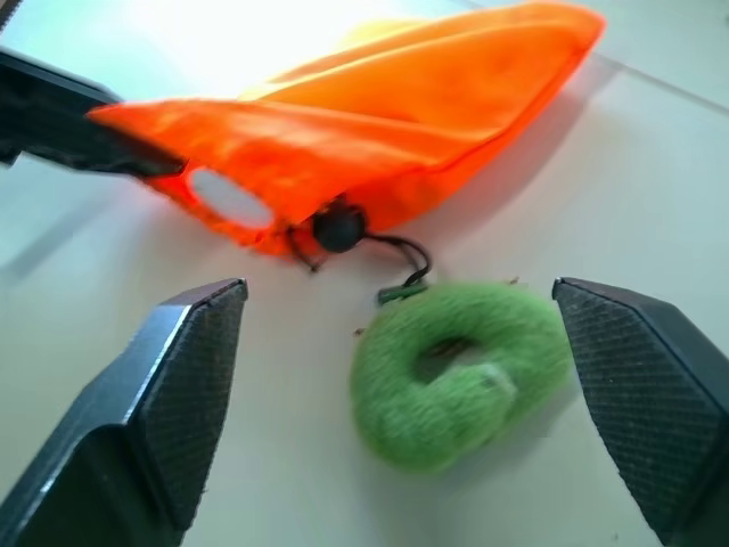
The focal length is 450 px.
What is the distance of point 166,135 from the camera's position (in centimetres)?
16.7

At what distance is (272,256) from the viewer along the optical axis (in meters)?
0.19

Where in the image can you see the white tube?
(227,195)

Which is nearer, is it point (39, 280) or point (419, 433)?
point (419, 433)

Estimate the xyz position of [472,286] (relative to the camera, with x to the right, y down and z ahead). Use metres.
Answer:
(0.038, 0.005, 0.152)

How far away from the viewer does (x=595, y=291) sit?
89mm

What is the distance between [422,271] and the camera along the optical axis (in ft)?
0.57

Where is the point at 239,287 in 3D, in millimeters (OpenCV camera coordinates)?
(-26, 3, 99)

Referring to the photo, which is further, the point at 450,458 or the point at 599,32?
the point at 599,32

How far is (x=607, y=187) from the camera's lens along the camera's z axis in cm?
19.1

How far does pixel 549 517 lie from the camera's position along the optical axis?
121 mm

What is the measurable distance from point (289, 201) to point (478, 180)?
9.1 centimetres

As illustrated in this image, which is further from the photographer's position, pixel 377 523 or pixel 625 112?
pixel 625 112

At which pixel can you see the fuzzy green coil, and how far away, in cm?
(456,366), 14.1 cm

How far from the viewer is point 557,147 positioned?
20.9 centimetres

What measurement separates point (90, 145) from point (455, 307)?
15.1 centimetres

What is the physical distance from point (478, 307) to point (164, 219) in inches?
6.07

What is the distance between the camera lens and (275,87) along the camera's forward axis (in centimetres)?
19.6

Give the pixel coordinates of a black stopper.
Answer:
(338, 227)

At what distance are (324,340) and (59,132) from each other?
0.418 ft
